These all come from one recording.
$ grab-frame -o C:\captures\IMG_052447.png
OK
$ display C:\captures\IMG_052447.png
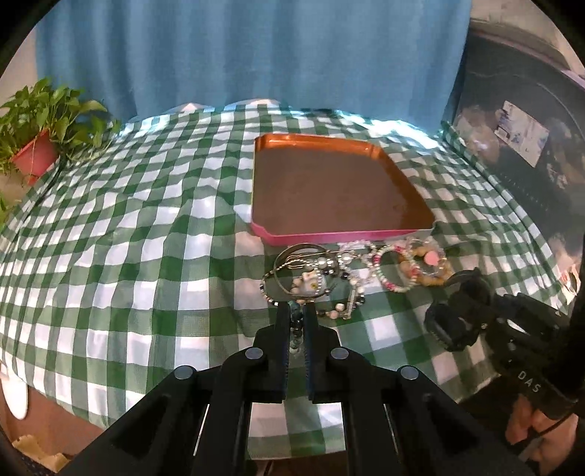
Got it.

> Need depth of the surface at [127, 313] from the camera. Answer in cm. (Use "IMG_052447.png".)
about 17.6 centimeters
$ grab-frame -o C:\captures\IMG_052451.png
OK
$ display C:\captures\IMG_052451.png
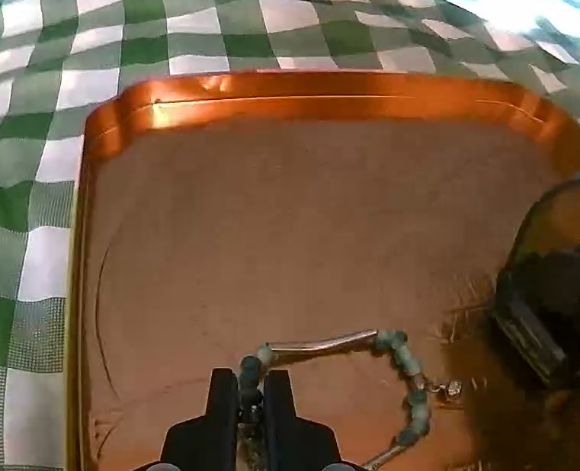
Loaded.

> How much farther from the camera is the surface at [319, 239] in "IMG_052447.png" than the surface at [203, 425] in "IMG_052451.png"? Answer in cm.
15.9 centimeters
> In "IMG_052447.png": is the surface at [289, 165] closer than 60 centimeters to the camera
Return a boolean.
true
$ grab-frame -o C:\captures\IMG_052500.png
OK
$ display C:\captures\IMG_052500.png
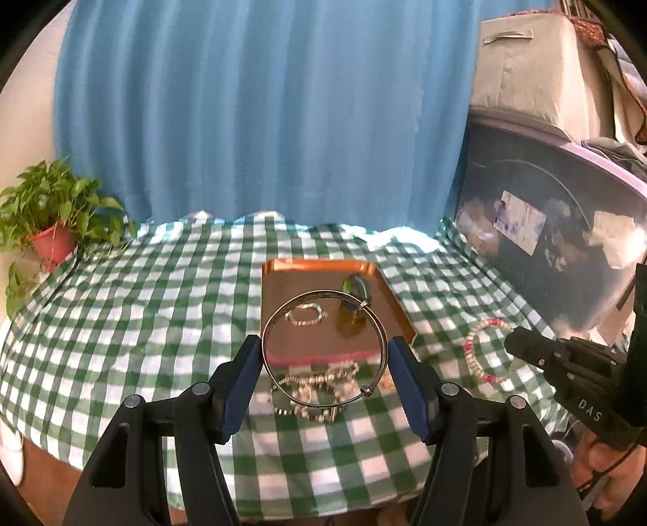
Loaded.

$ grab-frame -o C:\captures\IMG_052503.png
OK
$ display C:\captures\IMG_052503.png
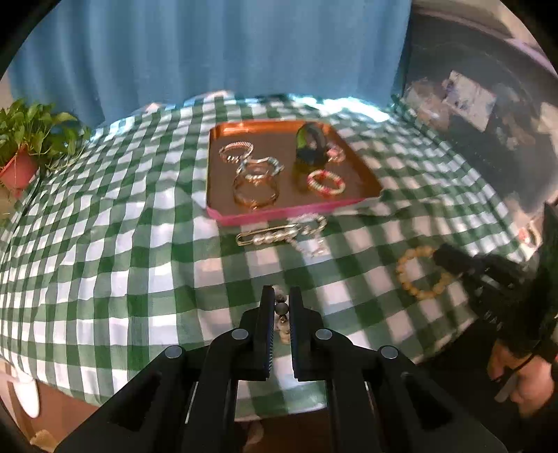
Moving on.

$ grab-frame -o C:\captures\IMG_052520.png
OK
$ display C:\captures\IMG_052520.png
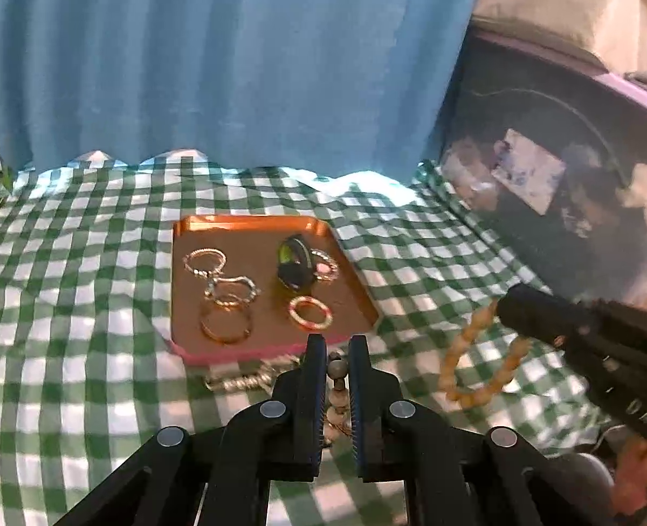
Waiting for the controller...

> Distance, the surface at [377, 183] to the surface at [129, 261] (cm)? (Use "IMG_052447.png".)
about 38.1 centimeters
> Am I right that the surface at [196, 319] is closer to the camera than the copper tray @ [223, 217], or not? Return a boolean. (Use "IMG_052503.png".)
true
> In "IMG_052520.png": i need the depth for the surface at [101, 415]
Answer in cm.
about 24.4 centimeters
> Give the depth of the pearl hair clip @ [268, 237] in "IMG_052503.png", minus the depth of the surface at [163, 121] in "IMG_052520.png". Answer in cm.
-32.6 centimeters
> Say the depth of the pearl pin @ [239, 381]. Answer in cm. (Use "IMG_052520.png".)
about 31.5 centimeters
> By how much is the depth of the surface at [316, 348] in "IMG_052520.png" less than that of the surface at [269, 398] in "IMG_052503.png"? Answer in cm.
3.4 centimeters
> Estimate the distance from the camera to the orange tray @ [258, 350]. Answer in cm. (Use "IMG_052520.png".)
about 34.1 centimeters
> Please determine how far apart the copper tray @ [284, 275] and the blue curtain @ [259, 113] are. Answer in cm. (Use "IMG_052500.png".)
about 41.0 centimeters
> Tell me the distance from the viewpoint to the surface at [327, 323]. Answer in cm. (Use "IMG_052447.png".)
about 19.7 centimeters
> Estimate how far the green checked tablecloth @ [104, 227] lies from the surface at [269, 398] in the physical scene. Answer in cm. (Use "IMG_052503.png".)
about 30.3 centimeters
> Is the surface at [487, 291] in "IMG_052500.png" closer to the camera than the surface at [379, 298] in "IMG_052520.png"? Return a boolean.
false
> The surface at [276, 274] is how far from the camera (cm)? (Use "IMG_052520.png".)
about 46.3 centimeters
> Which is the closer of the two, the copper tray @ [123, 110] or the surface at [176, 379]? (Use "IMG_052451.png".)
the surface at [176, 379]
